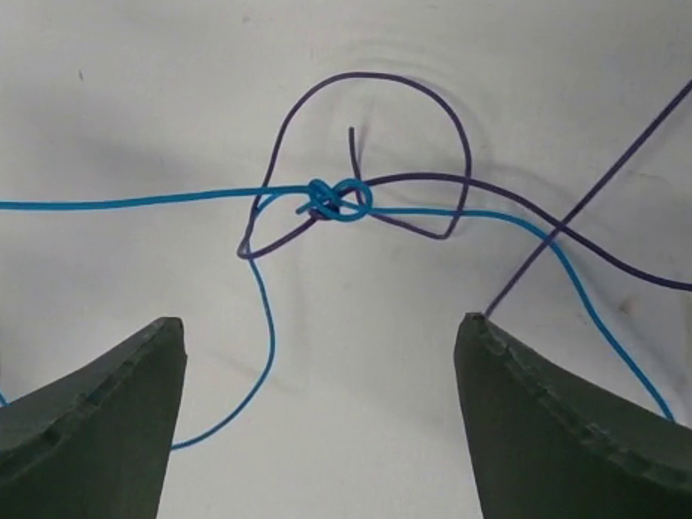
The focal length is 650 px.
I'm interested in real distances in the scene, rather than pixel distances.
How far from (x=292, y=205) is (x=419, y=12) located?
0.087 meters

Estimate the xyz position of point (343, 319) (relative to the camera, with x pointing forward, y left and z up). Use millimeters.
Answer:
(244, 1, -22)

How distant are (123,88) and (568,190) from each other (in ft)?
0.773

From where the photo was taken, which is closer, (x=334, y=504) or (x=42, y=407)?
(x=42, y=407)

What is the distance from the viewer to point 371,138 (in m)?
0.230

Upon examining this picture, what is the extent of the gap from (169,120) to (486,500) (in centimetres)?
23.8

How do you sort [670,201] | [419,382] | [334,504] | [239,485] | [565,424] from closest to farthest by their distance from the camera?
1. [565,424]
2. [670,201]
3. [419,382]
4. [334,504]
5. [239,485]

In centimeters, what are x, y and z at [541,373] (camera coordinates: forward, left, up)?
(10.6, -3.2, -1.8)

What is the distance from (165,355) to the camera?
12.8cm

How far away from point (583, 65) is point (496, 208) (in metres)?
0.048

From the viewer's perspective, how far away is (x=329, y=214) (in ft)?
0.798

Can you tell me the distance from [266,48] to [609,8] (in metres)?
0.134

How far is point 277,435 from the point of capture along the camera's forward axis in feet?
0.891

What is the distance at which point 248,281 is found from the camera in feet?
0.907

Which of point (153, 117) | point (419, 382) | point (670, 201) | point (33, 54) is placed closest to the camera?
point (670, 201)

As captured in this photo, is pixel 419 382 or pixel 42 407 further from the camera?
pixel 419 382

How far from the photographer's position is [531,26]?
19.1cm

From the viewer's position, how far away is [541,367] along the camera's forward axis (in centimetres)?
11.0

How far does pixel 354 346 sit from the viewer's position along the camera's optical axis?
0.792 ft

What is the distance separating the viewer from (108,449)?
0.095 metres

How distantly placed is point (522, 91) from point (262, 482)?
192mm

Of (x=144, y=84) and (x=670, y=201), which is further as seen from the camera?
(x=144, y=84)

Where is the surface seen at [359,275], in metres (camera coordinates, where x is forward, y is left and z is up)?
(0.238, -0.005, -0.006)
